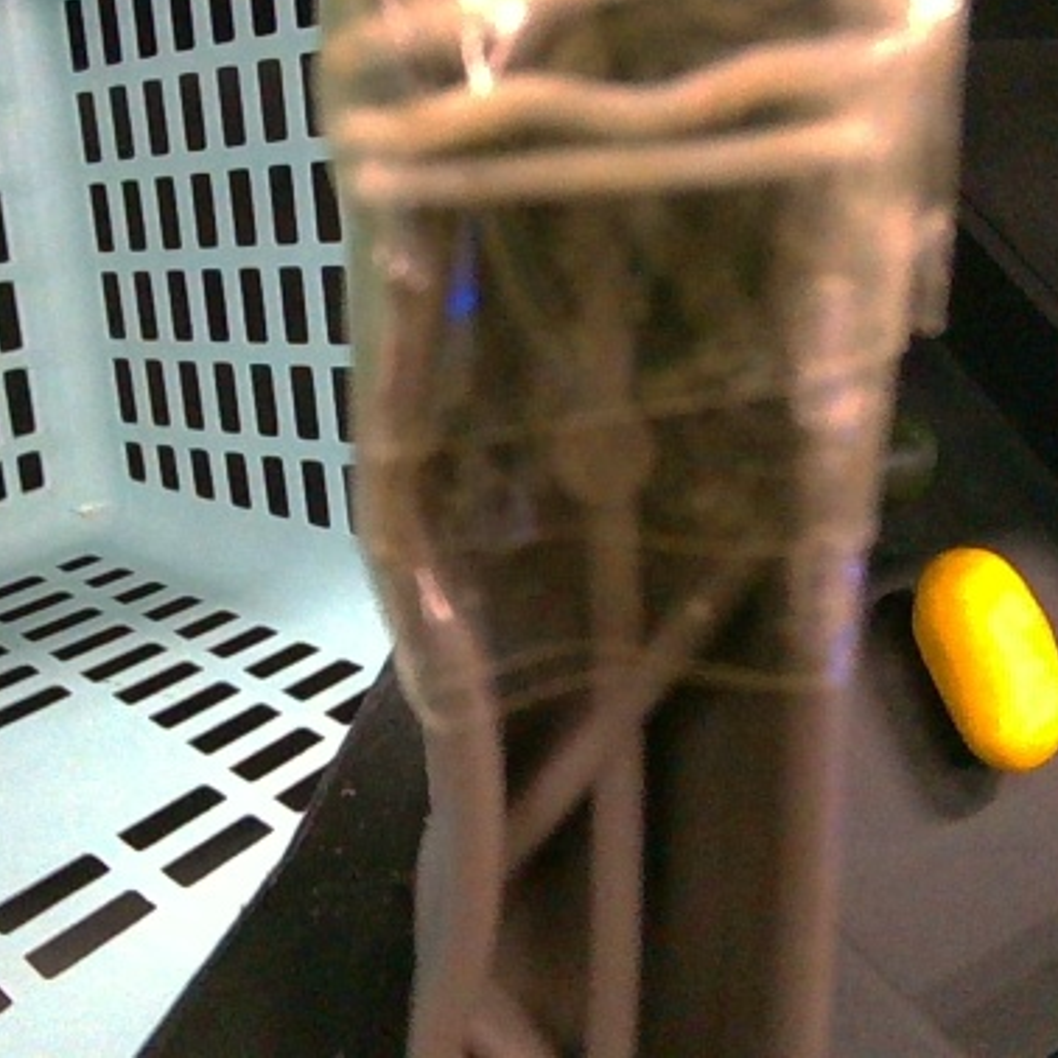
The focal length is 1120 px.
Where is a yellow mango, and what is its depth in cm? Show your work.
Position in the image: (989, 659)
Edge pixels: (941, 552), (1046, 763)
Span in the image = sqrt((1046 - 941)^2 + (763 - 552)^2) = 236 px
Real span: about 12.8 cm
Depth = focal length * real span / span in the image = 1120 * 12.8 / 236 = 60.7 cm
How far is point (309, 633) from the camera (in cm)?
30.5
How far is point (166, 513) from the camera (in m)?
0.362
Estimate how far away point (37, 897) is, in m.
0.225
